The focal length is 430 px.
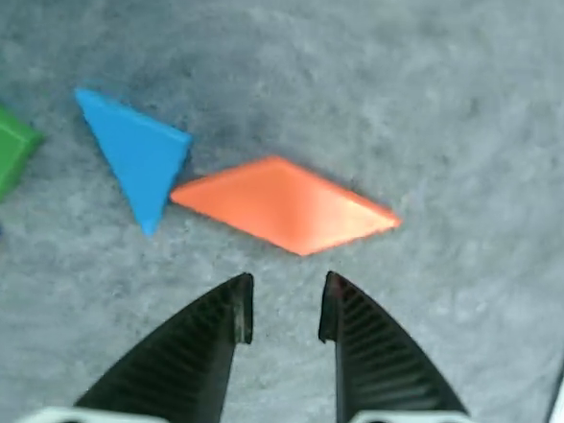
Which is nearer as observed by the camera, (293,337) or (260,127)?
(260,127)

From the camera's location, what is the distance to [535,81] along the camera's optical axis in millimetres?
138

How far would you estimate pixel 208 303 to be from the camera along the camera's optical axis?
0.358 ft

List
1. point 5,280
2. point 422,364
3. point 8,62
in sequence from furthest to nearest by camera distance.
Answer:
point 5,280 > point 8,62 > point 422,364

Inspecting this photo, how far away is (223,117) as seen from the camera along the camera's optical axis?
0.442 feet

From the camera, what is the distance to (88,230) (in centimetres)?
14.4

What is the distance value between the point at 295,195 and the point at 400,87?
4.7 centimetres

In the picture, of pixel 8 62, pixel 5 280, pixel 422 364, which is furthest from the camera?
pixel 5 280

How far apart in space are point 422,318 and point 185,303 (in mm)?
87

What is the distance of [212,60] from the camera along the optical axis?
13.0cm

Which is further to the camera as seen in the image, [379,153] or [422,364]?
[379,153]

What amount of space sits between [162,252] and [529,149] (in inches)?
5.04

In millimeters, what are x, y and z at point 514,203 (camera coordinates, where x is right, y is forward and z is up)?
(80, 150, 3)

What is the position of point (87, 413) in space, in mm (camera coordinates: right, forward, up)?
(-33, 74, -34)

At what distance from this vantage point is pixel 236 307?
0.364ft

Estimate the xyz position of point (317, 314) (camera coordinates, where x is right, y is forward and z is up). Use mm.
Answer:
(13, 159, -38)

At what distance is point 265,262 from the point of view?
0.496 feet

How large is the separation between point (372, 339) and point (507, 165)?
0.085 meters

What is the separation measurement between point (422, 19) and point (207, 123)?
2.84 inches

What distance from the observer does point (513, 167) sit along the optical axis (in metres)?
0.146

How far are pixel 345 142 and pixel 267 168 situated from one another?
0.028m

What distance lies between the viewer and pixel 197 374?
88 millimetres

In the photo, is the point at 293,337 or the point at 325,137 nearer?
the point at 325,137
